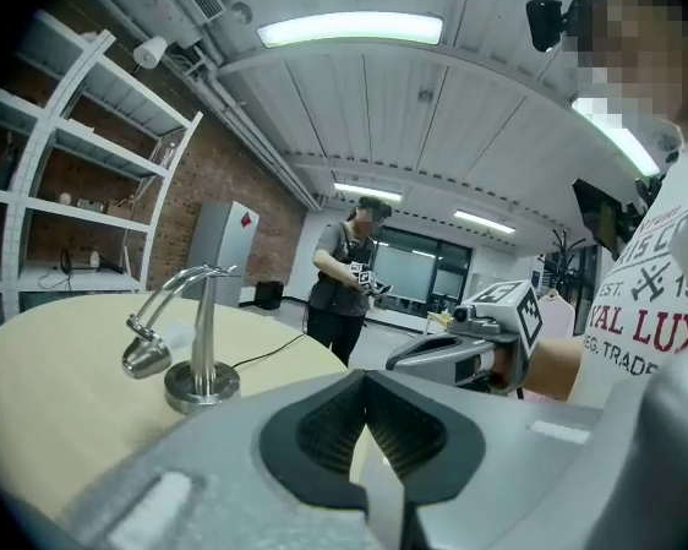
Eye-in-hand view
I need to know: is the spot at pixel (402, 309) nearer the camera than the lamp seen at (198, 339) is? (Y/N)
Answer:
N.
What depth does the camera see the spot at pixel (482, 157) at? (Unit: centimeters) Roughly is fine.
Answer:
166 cm.
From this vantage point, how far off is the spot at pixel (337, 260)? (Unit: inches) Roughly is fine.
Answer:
43 in.
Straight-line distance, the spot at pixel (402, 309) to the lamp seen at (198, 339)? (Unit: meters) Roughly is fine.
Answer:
4.46 m.
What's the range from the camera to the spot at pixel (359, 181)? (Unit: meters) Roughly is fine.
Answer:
3.37 m.
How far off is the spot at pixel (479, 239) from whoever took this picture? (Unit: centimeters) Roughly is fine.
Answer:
399 cm.
